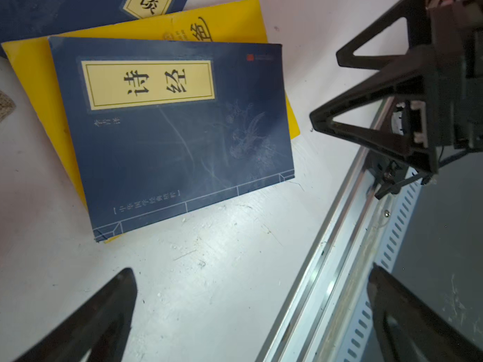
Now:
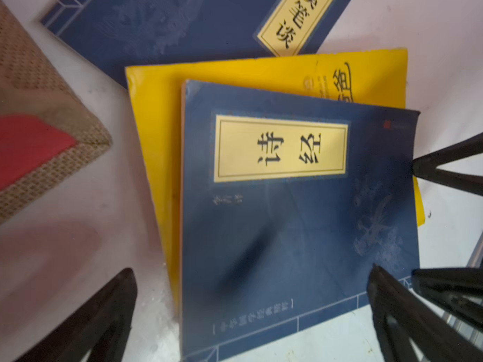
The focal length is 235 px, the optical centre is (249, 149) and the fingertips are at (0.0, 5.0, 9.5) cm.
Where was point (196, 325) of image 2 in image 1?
[99, 209]
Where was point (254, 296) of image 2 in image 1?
[144, 188]
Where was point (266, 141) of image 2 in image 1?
[132, 77]
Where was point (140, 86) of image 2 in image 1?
[18, 55]
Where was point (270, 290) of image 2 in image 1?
[157, 183]
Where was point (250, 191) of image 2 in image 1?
[126, 115]
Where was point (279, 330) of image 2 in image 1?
[171, 210]
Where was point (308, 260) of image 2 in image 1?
[188, 163]
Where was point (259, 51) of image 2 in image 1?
[127, 19]
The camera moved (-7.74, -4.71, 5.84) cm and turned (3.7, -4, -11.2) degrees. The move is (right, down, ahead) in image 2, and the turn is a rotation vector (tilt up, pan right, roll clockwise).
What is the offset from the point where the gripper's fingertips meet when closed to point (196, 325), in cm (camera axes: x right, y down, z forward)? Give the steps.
Same point in image 1: (99, 209)
Lens distortion: small
Corrected for the turn = (99, 209) rotated by (-3.7, 4, 11.2) degrees = (109, 194)
Parallax in y = 194 - 325 = -131 px
Pixels from centre = 194 - 149 = 45 px
Depth = (focal length × move down - pixels from centre × move ahead) / parallax = (235 × (-4.71) - 45 × 5.84) / (-131) = (-1106.85 - 262.8) / (-131) = -1369.65 / (-131) = 10.5 cm
Right of the camera ≈ -2.4 cm
Down from the camera ≈ 7.4 cm
Offset = (right, down, depth) - fingertips = (-2.4, 7.4, 10.5) - (0.0, 5.0, 9.5) = (-2.4, 2.4, 1.0) cm
Between the fingers? no
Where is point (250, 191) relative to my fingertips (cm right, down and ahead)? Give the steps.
Same point in image 1: (126, 115)
Lens distortion: small
Corrected for the turn = (126, 115) rotated by (-3.7, 4, 11.2) degrees = (154, 110)
Parallax in x = 154 - 250 = -96 px
Pixels from centre = 154 - 249 = -95 px
Depth = (focal length × move right - pixels from centre × move ahead) / parallax = (235 × (-7.74) - (-95) × 5.84) / (-96) = (-1818.9 - (-554.8)) / (-96) = -1264.1 / (-96) = 13.2 cm
Right of the camera = (x - centre x) × depth / focal length = (250 - 249) × 13.2 / 235 = 0.1 cm
Down from the camera = (y - centre y) × depth / focal length = (191 - 149) × 13.2 / 235 = 2.4 cm
Offset = (right, down, depth) - fingertips = (0.1, 2.4, 13.2) - (0.0, 5.0, 9.5) = (0.1, -2.6, 3.7) cm
Between the fingers? no
